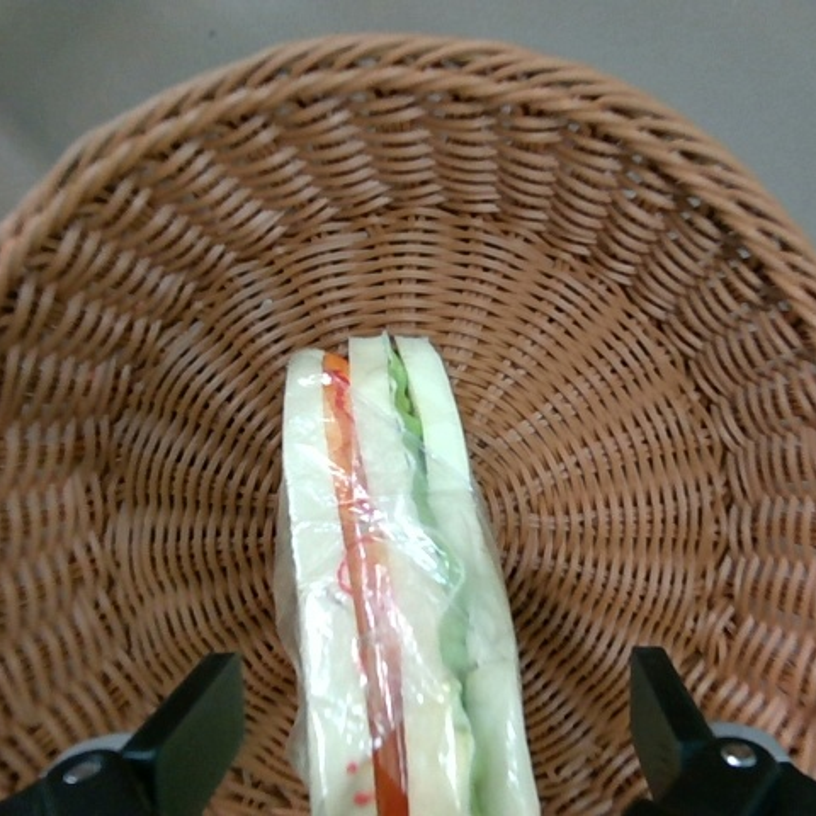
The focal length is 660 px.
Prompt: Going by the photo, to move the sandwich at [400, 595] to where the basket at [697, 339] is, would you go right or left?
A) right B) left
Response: A)

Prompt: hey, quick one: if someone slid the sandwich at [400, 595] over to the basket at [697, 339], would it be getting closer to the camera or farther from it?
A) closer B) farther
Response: B)

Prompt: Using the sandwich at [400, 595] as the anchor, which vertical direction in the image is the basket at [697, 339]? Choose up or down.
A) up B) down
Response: A)

